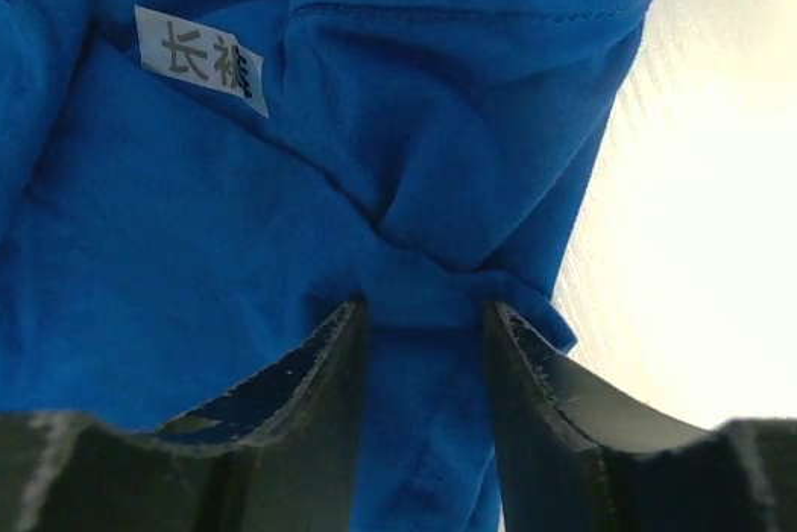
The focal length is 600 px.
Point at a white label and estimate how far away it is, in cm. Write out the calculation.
Position in the image: (202, 58)
Edges: (193, 83), (214, 29)
Size in the image = sqrt((214 - 193)^2 + (83 - 29)^2) = 58 px
Real size: about 1.6 cm
Distance = focal length * real size / size in the image = 600 * 1.6 / 58 = 16.6 cm
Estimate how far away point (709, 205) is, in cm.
15.5
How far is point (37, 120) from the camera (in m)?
0.168
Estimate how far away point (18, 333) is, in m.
0.188
